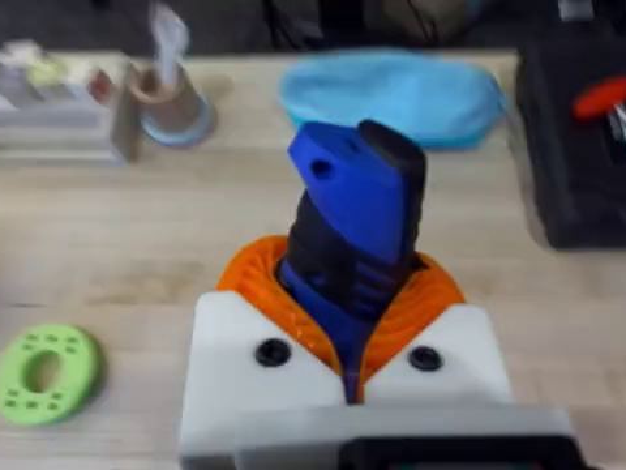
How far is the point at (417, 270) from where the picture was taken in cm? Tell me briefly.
About 16.6 centimeters.
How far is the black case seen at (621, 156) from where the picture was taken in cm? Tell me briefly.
About 44.5 centimeters.
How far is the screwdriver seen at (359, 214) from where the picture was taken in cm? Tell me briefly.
About 15.7 centimeters.
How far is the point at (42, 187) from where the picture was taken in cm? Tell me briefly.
About 55.3 centimeters.
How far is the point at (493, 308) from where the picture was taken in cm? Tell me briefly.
About 45.4 centimeters.
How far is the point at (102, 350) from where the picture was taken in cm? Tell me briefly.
About 47.1 centimeters.
